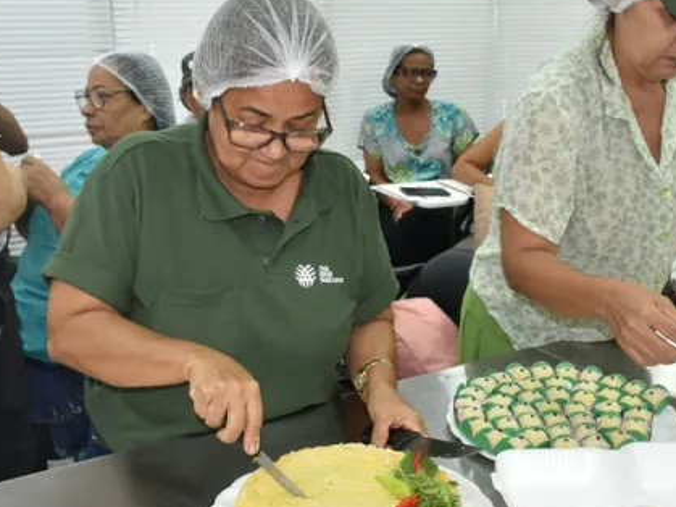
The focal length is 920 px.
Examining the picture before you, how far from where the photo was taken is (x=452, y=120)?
21.3 feet

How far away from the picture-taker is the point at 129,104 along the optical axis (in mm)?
3704

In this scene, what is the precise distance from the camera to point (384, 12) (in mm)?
6659

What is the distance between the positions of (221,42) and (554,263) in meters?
0.90

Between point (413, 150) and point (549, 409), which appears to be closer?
point (549, 409)

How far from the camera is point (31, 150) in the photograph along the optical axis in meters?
5.52

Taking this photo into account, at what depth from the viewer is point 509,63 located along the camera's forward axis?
7.40m

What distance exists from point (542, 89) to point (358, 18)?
454cm

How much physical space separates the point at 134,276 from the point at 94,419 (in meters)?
0.34

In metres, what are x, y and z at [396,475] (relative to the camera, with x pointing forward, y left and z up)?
(1.53, -0.10, -0.37)

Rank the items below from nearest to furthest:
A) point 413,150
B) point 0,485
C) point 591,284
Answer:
point 0,485 < point 591,284 < point 413,150

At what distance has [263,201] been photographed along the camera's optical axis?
1918 mm

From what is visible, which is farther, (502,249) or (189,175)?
(502,249)

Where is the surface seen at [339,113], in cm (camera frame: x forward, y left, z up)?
(661, -2, 99)

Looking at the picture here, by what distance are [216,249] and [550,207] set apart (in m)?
0.81

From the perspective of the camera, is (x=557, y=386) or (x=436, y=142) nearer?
(x=557, y=386)

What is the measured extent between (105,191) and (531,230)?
97cm

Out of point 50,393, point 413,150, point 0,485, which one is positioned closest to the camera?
point 0,485

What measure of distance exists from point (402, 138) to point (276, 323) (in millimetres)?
4623

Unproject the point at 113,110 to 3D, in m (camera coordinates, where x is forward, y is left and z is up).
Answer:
(3.68, 0.87, 0.56)

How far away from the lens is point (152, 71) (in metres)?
3.76

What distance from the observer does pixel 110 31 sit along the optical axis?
18.8 feet

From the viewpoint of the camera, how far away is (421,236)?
17.4 feet
